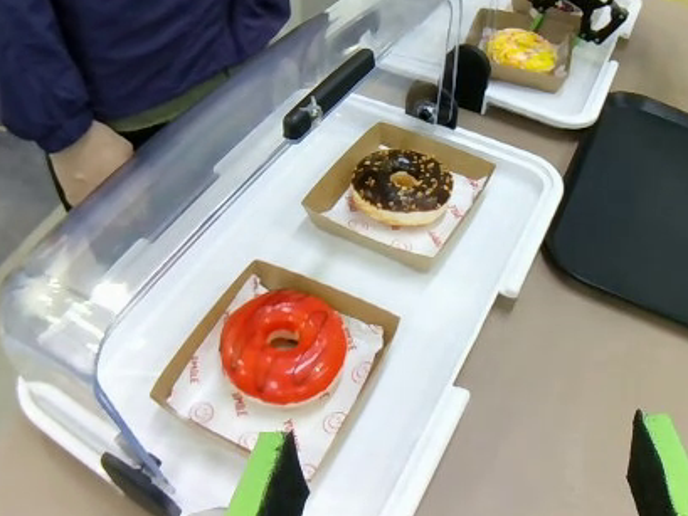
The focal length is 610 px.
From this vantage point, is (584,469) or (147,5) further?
(147,5)

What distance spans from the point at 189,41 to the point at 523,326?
0.477 meters

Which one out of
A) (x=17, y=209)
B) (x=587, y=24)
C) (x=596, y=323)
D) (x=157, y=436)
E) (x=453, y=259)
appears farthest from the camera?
(x=17, y=209)

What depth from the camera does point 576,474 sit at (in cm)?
39.4

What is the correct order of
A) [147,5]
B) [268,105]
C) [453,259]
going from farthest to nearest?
[147,5]
[453,259]
[268,105]

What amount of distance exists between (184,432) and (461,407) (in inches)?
7.84

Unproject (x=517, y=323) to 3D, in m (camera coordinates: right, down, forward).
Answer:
(0.141, 0.054, 0.482)

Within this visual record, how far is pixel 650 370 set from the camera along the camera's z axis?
1.467 feet

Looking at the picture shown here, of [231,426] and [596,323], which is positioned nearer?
[231,426]

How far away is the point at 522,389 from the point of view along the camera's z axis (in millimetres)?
443

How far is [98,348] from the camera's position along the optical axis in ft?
0.913

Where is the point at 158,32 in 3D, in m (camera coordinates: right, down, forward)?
(-0.208, -0.244, 0.621)

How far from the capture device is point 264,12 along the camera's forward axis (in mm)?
719

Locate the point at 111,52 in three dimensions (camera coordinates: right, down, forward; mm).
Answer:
(-257, -220, 608)

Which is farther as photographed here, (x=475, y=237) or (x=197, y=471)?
(x=475, y=237)

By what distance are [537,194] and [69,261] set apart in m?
0.432

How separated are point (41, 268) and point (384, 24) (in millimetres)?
314

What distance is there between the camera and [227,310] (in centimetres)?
47.6

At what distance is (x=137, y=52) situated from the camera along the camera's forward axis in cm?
62.1

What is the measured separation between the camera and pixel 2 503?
389mm

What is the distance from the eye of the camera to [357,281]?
1.667ft

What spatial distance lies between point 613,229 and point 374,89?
0.314m

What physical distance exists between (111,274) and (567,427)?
12.98 inches
